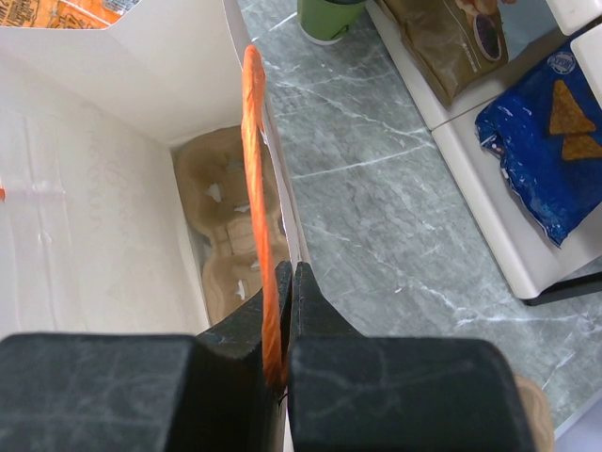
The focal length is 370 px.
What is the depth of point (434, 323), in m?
0.441
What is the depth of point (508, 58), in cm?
41.0
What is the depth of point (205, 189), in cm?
36.9
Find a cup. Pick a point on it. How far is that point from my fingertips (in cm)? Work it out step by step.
Where the fingertips would meet: at (294, 270), depth ≈ 14.9 cm
Cup: at (324, 19), depth ≈ 37.7 cm
Ahead = object depth − fingertip depth = 37.7 − 14.9 = 22.8 cm
Right of the fingertips ≈ 2.3 cm
Down from the fingertips ≈ -22.8 cm
Straight-line distance = √(ahead² + right² + down²) = √(22.8² + 2.3² + (-22.8)²) = 32.3 cm
